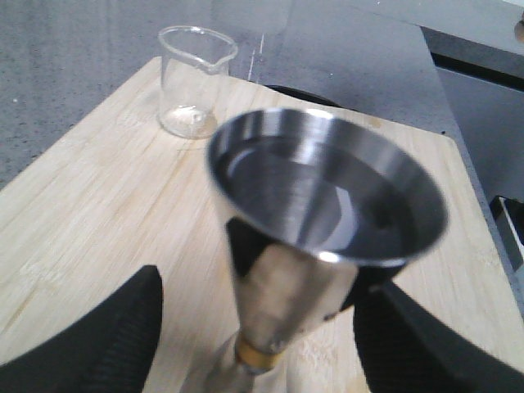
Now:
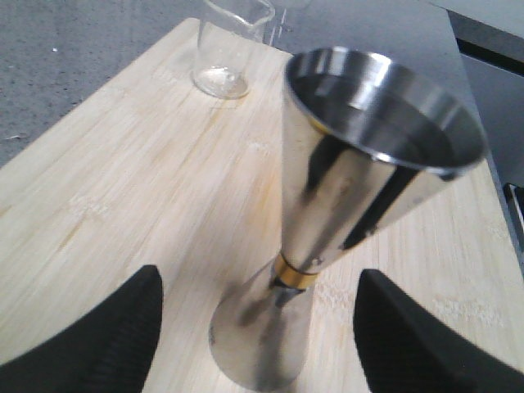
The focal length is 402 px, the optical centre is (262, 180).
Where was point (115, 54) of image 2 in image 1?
[79, 99]
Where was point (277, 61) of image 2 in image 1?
[249, 95]
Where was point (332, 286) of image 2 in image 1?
[314, 340]
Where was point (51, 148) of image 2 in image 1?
[2, 211]
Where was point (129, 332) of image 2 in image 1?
on the gripper
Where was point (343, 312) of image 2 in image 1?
[326, 371]
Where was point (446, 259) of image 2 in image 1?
[436, 295]
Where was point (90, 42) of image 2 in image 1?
[53, 89]
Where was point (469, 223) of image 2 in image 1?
[457, 251]
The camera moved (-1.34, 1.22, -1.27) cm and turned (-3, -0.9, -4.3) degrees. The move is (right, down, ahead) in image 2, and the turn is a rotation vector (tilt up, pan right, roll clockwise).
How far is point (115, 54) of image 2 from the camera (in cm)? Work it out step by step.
In image 1: (79, 99)
Lens distortion: small
Corrected for the turn = (79, 99) rotated by (3, 0.9, 4.3) degrees = (92, 64)
Disparity in x = 92 - 115 = -23 px
Pixels from centre = 92 - 262 = -170 px
Depth = (focal length * move right - pixels from centre * move ahead) / disparity = (402 * (-1.34) - (-170) * (-1.27)) / (-23) = (-538.68 - 215.9) / (-23) = -754.58 / (-23) = 32.8 cm
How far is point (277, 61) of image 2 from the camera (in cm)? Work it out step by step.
In image 1: (249, 95)
Lens distortion: small
Corrected for the turn = (249, 95) rotated by (3, 0.9, 4.3) degrees = (262, 72)
Disparity in x = 262 - 277 = -15 px
Pixels from centre = 262 - 262 = 0 px
Depth = (focal length * move right - pixels from centre * move ahead) / disparity = (402 * (-1.34) - 0 * (-1.27)) / (-15) = (-538.68 - 0) / (-15) = -538.68 / (-15) = 35.9 cm
